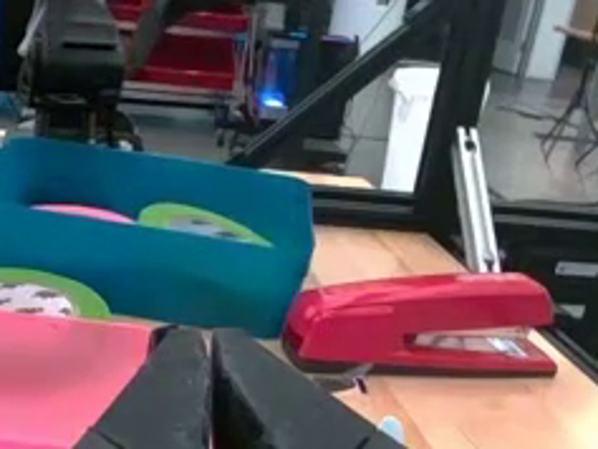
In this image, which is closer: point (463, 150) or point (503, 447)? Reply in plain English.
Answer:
Point (503, 447) is closer to the camera.
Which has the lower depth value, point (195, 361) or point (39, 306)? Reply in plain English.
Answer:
Point (195, 361) is nearer.
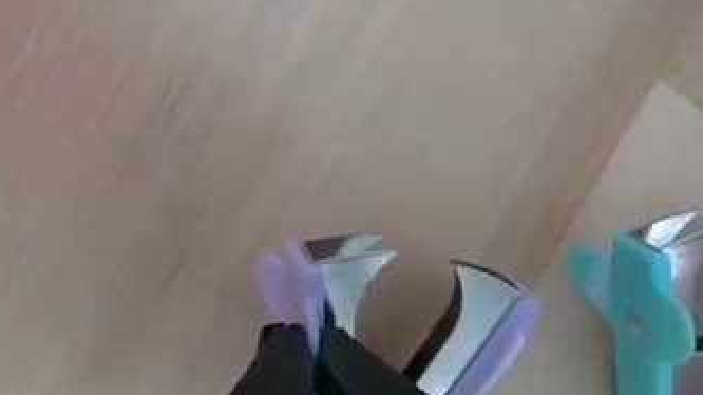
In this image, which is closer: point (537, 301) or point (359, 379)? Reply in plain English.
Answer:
Point (359, 379) is closer to the camera.
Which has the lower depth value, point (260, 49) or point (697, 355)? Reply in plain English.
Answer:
Point (260, 49) is nearer.
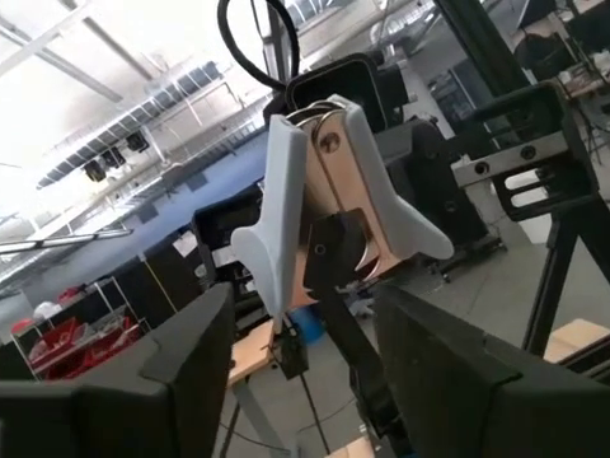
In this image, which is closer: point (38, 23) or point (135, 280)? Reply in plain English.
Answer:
Point (38, 23) is closer to the camera.
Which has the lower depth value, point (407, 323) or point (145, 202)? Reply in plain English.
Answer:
Point (407, 323) is nearer.
